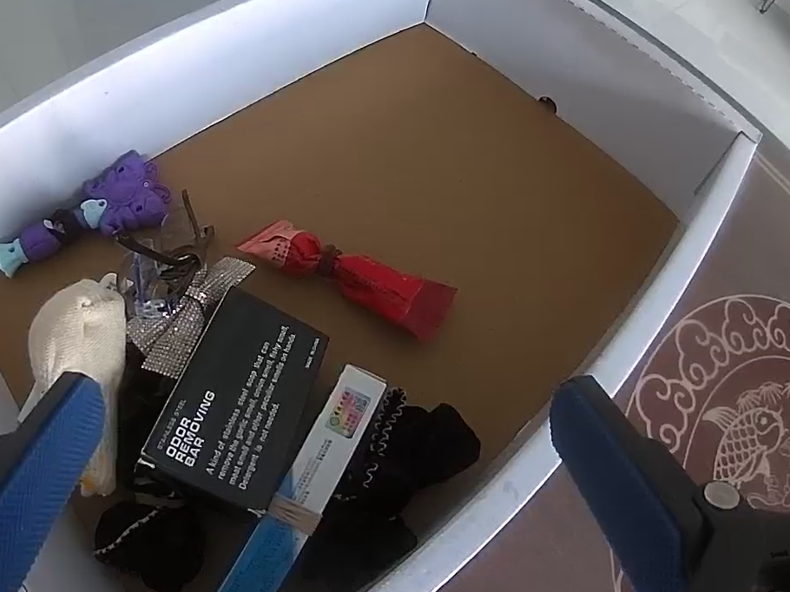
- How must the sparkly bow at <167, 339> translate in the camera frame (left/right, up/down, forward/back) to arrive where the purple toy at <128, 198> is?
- left by 5.0 cm / up by 7.2 cm / forward by 8.4 cm
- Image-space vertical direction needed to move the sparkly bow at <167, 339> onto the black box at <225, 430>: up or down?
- down
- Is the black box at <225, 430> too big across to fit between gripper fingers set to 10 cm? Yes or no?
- no
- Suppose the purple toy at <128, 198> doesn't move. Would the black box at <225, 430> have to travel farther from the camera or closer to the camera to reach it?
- farther
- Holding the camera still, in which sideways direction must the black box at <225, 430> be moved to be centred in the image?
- right
